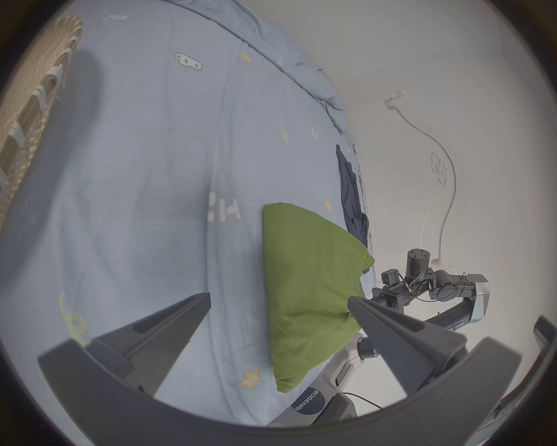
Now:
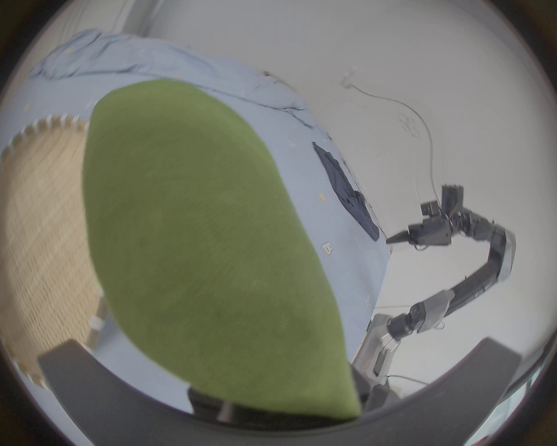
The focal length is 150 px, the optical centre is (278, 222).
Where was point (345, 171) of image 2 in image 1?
[359, 189]
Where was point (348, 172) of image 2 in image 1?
[361, 192]
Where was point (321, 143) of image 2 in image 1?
[345, 151]
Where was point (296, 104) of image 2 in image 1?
[333, 101]
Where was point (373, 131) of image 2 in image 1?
[400, 161]
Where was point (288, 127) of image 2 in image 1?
[317, 118]
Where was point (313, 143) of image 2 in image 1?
[337, 146]
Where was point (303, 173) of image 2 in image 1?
[316, 170]
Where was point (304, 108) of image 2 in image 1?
[341, 109]
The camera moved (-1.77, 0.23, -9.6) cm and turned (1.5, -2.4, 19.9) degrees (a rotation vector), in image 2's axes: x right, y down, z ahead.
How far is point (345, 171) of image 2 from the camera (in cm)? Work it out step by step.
Same point in image 1: (359, 189)
Lens distortion: too large to triangulate
Estimated depth ≈ 95.1 cm
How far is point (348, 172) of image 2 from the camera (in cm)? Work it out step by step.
Same point in image 1: (361, 192)
Lens distortion: too large to triangulate
Estimated depth ≈ 98.0 cm
